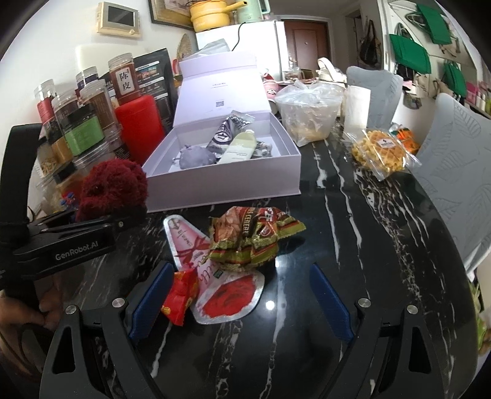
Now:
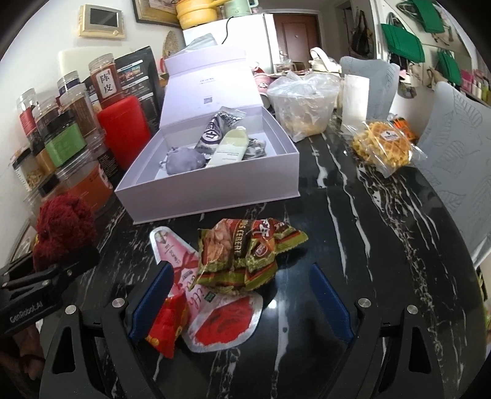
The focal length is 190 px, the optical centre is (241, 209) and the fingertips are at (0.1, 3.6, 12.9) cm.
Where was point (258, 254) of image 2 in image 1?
[262, 234]
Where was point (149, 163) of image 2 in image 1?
[163, 159]
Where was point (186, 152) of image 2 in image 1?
[198, 150]
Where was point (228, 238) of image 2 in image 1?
[237, 223]
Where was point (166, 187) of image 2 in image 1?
[179, 180]
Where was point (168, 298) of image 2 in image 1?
[181, 272]
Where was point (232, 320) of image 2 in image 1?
[237, 295]
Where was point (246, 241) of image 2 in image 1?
[253, 224]
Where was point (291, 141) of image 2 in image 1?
[294, 146]
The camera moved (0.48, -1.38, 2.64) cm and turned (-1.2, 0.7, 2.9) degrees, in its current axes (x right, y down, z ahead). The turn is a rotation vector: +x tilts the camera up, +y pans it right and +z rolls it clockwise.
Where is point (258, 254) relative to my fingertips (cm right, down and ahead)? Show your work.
Match in image 1: (262, 234)
Lens distortion: small
Corrected for the turn = (262, 234) rotated by (1.2, -0.7, -2.9) degrees = (261, 229)
Parallax in y = 229 − 254 = -25 px
Pixels from centre = 229 − 209 = 20 px
Depth = (focal length × move down − pixels from centre × move ahead) ÷ parallax = (190 × (-1.38) − 20 × 2.64) ÷ (-25) = (-262.2 − 52.8) ÷ (-25) = -315 ÷ (-25) = 12.6 cm
Right of the camera = (x − centre x) × depth ÷ focal length = (258 − 241) × 12.6 ÷ 190 = 1.1 cm
Down from the camera = (y − centre y) × depth ÷ focal length = (254 − 209) × 12.6 ÷ 190 = 3.0 cm
From the fingertips = (right, down, depth) − fingertips = (1.1, 3.0, 12.6) − (0.1, 3.6, 12.9) = (1.0, -0.6, -0.3) cm
Would the fingertips close on that exact spot? yes
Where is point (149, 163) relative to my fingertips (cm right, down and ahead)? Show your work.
Match in image 1: (163, 159)
Lens distortion: too large to triangulate
Estimated depth ≈ 29.1 cm
Right of the camera ≈ -15.7 cm
Down from the camera ≈ -7.9 cm
From the fingertips = (right, down, depth) − fingertips = (-15.7, -7.9, 29.1) − (0.1, 3.6, 12.9) = (-15.8, -11.5, 16.2) cm
Would the fingertips close on that exact spot? no
